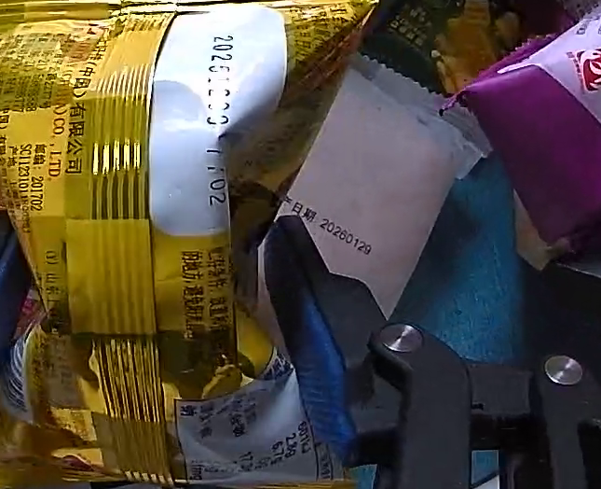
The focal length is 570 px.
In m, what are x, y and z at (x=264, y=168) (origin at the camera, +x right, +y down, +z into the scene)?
(-0.006, -0.012, 0.091)

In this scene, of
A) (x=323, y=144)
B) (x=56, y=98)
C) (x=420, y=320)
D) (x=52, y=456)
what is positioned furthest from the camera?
(x=420, y=320)

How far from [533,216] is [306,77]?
7.8cm

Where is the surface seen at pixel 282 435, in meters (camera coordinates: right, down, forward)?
(-0.001, 0.035, 0.103)

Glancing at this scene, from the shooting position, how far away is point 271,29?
0.274 feet

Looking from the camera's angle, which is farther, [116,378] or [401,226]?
[401,226]

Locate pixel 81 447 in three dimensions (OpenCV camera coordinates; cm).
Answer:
(-3.7, 3.9, 9.6)

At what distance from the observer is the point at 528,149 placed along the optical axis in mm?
120

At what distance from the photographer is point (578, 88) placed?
0.111 meters

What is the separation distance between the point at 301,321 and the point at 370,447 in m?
0.028

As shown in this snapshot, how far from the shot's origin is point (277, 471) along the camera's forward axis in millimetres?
105

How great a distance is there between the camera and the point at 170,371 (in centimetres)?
9.1

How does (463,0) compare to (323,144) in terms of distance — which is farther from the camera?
(463,0)

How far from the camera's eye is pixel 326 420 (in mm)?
84

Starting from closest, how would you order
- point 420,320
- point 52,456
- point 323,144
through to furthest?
point 52,456, point 323,144, point 420,320

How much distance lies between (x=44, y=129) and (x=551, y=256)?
12.8 cm

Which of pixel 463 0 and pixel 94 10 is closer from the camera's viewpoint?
pixel 94 10

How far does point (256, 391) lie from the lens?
9.8 centimetres

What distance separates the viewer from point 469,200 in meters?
0.184

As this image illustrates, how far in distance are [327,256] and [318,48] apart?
0.196 feet

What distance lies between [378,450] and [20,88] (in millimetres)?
76

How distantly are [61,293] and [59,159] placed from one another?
21 millimetres

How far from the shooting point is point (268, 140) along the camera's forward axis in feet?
0.288
